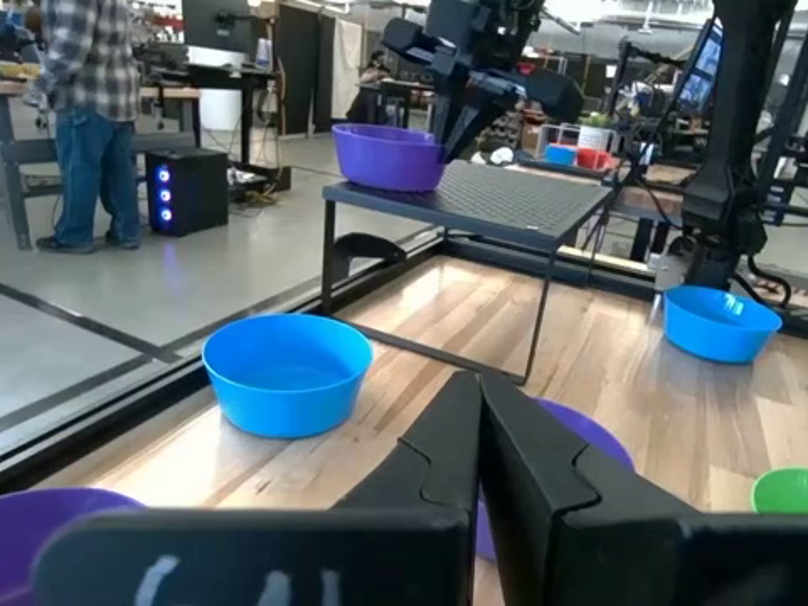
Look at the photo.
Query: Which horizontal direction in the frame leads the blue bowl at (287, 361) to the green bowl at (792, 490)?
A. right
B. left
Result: A.
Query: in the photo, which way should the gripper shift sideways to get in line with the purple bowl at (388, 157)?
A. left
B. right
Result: A.
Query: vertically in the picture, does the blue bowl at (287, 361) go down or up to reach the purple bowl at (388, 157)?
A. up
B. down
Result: A.
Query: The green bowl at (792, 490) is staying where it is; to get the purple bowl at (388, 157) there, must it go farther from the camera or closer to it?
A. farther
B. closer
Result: B.
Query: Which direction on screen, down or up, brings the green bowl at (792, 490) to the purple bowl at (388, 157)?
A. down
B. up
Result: B.
